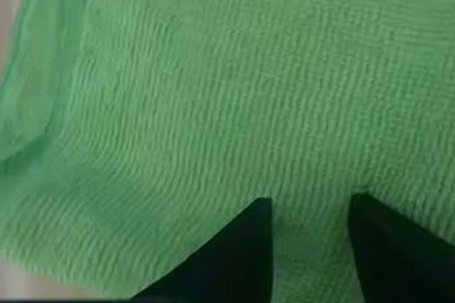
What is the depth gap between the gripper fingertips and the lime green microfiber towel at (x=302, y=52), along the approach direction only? 1.5 cm
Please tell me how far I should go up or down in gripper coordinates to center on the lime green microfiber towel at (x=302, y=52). up by 4.0 cm
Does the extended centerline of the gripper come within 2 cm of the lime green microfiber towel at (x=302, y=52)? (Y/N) N
